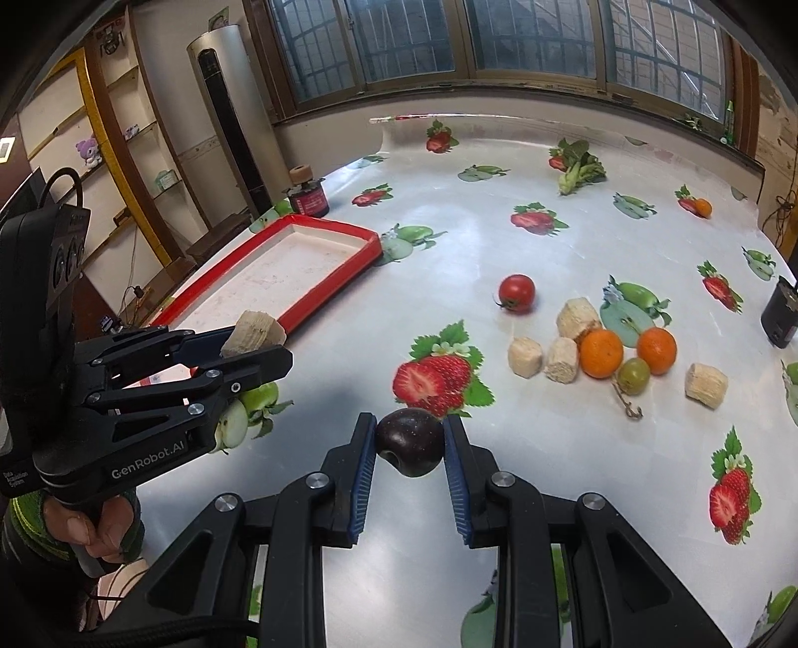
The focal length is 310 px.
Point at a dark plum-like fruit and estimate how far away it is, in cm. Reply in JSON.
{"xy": [408, 437], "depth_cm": 11.0}
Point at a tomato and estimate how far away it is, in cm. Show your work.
Location: (516, 291)
Edge pixels: (499, 286), (534, 298)
Apparent size = √((534 − 499)² + (298 − 286)²) = 37 px
Real size ≈ 3.0 cm
Depth = focal length × real size ÷ apparent size = 310 × 3.0 ÷ 37 = 25.1 cm
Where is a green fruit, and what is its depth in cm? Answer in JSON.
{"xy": [633, 374], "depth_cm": 17.1}
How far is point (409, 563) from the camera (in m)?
0.145
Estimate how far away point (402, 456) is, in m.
0.110
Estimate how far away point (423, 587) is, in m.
0.133
